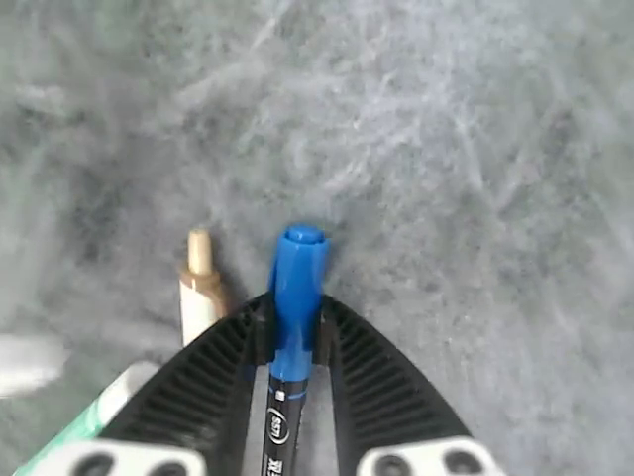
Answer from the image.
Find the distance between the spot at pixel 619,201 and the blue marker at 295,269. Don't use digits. nine centimetres
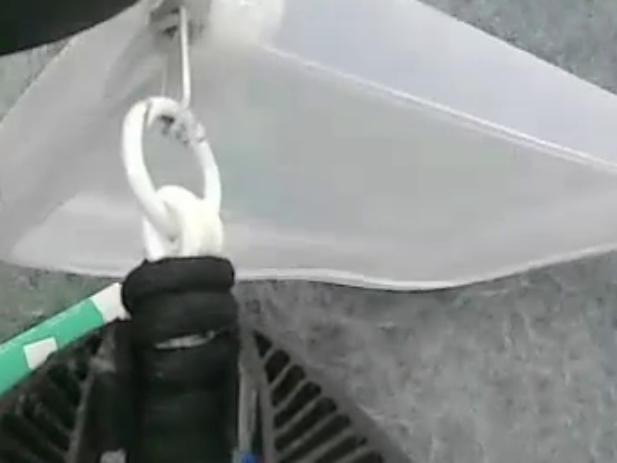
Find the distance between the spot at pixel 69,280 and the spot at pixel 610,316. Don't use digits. twenty-three centimetres
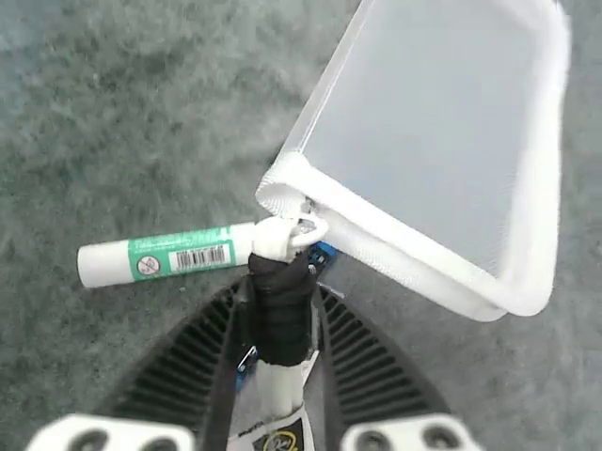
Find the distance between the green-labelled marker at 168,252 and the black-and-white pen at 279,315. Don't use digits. nine centimetres
